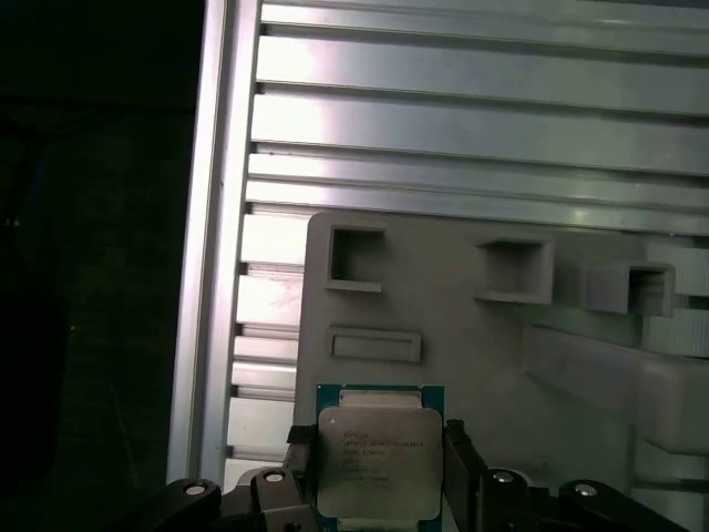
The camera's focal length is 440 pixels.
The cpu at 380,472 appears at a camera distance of 14.9 centimetres.
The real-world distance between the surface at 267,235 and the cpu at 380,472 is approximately 17.9 centimetres.
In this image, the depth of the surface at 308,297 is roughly 28.0 centimetres.
